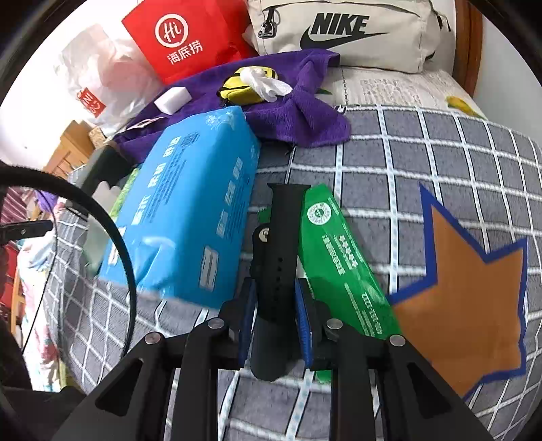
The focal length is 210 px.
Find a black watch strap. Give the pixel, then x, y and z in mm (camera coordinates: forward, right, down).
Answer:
(279,257), at (127, 2, 16)

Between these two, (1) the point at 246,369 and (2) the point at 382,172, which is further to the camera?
(2) the point at 382,172

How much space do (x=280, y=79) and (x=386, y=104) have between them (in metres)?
0.163

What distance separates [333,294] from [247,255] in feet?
0.214

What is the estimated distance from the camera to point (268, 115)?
15.8cm

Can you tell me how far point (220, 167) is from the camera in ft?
0.421

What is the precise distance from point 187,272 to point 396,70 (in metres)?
0.396

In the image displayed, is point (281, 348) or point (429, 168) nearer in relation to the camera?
point (281, 348)

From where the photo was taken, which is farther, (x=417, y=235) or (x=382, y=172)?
(x=382, y=172)

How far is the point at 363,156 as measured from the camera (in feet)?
0.508

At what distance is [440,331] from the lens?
0.086 metres

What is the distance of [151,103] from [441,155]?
1.585 ft

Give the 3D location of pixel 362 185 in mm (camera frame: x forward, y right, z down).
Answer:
(146, 66, -34)

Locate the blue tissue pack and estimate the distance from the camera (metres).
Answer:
(190, 210), 0.105 metres

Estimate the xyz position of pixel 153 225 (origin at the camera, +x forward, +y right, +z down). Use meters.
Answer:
(0.103, -0.068, -0.003)

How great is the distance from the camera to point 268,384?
0.327 ft

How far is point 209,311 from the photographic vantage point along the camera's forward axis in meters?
0.133

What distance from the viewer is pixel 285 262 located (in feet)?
0.411

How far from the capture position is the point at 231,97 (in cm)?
21.5

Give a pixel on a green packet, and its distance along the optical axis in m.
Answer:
(345,271), 0.118 m
